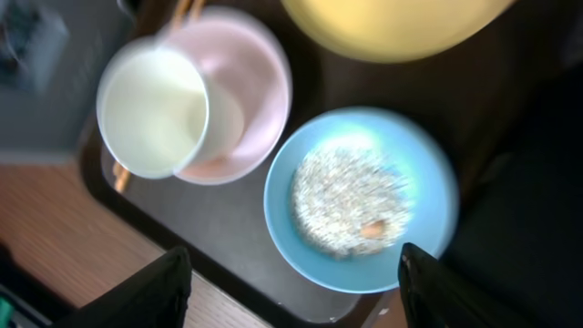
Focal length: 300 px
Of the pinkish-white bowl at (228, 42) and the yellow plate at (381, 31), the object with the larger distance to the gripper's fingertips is the yellow plate.
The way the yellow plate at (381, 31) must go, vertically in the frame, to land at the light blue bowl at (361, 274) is down.
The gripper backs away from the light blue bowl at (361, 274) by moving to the left.
